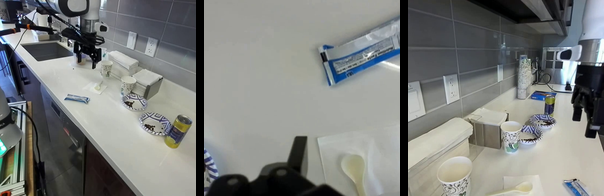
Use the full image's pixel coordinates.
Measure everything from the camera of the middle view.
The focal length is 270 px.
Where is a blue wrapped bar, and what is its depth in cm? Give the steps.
Pixel: (374, 45)
Endpoints: (368, 31), (382, 61)
Size in pixels = √((382 − 368)² + (61 − 31)²) = 33 px
True size ≈ 4.1 cm
Depth = focal length × true size ÷ size in pixels = 270 × 4.1 ÷ 33 = 33.5 cm
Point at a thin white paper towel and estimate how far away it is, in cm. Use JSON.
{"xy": [387, 150], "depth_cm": 40.5}
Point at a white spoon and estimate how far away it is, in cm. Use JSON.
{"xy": [354, 167], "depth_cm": 41.4}
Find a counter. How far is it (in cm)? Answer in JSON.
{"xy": [246, 58], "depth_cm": 34.2}
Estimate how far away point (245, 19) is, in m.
0.323
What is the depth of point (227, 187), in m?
0.102
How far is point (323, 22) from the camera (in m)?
0.329
